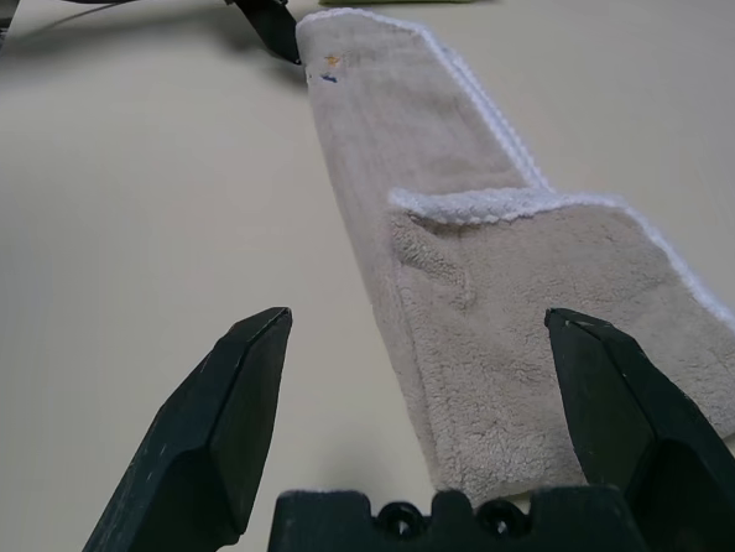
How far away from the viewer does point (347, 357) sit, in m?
0.197 m
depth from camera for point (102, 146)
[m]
0.281 m
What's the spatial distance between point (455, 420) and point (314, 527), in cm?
12.9 cm
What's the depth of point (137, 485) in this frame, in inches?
2.7 in
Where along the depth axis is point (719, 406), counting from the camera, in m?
0.192 m
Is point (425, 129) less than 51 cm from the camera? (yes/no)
yes
